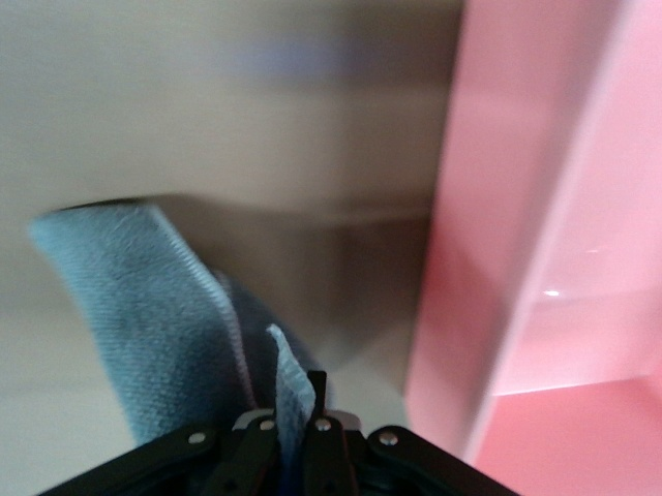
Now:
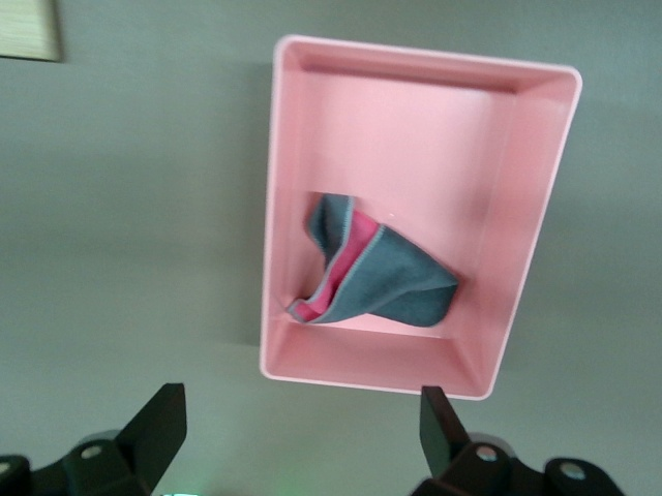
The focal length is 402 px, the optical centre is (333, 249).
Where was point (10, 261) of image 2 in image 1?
out of view
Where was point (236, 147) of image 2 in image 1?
[320, 171]
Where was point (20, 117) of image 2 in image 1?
out of view
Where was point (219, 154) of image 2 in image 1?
[285, 190]
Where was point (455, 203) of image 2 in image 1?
out of view
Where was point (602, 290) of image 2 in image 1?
out of view
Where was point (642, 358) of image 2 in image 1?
out of view
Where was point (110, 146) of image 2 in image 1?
[39, 213]
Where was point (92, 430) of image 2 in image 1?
out of view
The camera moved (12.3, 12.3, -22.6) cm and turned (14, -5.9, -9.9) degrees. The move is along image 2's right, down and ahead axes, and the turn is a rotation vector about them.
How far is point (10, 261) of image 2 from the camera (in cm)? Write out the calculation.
Match in image 1: out of view, so can't triangulate
Depth: about 48.8 cm
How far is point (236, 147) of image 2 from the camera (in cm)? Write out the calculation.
Match in image 1: (320, 171)
Lens distortion: small
Without the rotation = (320, 171) rotated by (-14, 5.9, 9.9) degrees = (366, 272)
Disparity in x = 366 - 236 = 130 px
Pixels from centre = 366 - 333 = 33 px
Depth = (focal length * move right - pixels from centre * move ahead) / disparity = (402 * 12.3 - 33 * (-22.6)) / 130 = (4944.6 - (-745.8)) / 130 = 5690.4 / 130 = 43.8 cm
